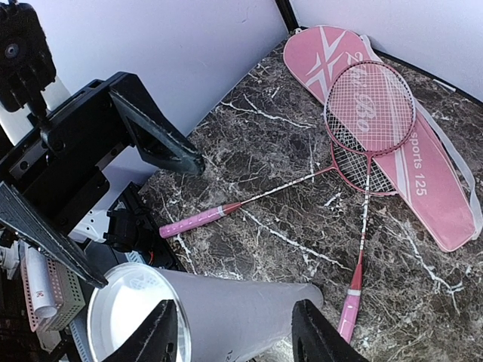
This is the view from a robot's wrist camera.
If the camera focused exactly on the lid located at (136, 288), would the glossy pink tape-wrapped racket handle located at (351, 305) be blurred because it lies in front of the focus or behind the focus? behind the focus
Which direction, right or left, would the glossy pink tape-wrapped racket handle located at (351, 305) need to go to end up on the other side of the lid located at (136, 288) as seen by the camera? left
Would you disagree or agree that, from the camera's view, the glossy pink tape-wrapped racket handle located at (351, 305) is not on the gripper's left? agree
